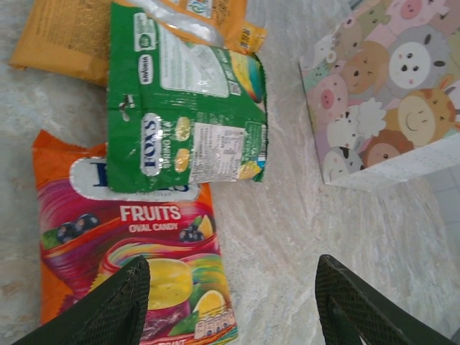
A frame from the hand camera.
- tcp to the green packet at column 187, row 116 along the approach axis, how far
In centimeters, please. Digits only.
= 13.8
- The gripper must shift which way to line up with the green packet at column 187, row 116, left or right?
= left
